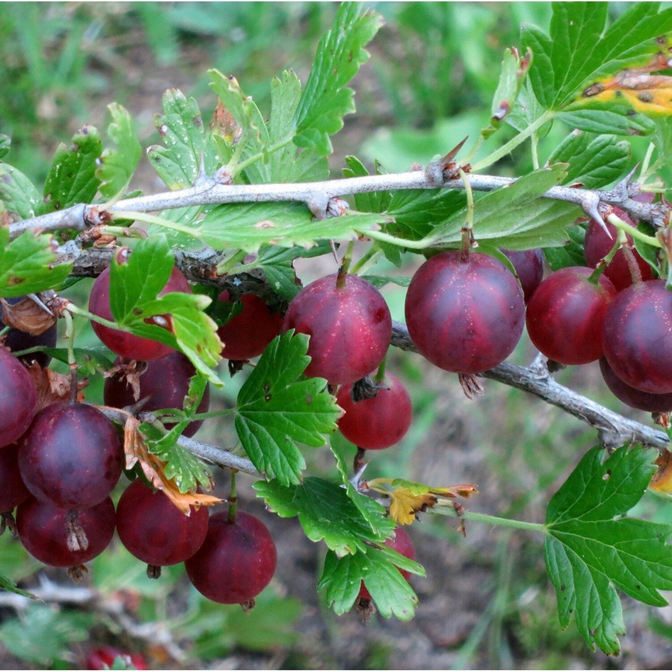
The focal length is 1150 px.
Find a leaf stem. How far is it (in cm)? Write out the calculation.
Pixel: (491, 519)
Edge pixels: (431, 509), (545, 529)
Size in pixels = √((545 - 431)² + (529 - 509)²) = 116 px
True size ≈ 1.9 cm
Depth = focal length × true size / size in pixels = 1150 × 1.9 / 116 = 18.8 cm
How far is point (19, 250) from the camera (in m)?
0.15
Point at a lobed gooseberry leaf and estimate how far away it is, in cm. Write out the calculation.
Pixel: (277, 226)
Edge pixels: (194, 229), (389, 218)
Size in pixels = √((389 - 194)² + (229 - 218)²) = 195 px
True size ≈ 2.6 cm
Depth = focal length × true size / size in pixels = 1150 × 2.6 / 195 = 15.3 cm
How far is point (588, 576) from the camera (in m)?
0.18
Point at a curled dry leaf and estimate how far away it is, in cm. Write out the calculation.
Pixel: (415, 496)
Edge pixels: (371, 489), (477, 492)
Size in pixels = √((477 - 371)² + (492 - 489)²) = 106 px
True size ≈ 1.6 cm
Depth = focal length × true size / size in pixels = 1150 × 1.6 / 106 = 17.4 cm
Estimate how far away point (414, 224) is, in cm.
16.5
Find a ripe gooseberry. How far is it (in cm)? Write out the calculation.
Pixel: (464, 312)
Edge pixels: (437, 254), (490, 368)
Size in pixels = √((490 - 437)² + (368 - 254)²) = 126 px
True size ≈ 1.7 cm
Depth = focal length × true size / size in pixels = 1150 × 1.7 / 126 = 15.5 cm
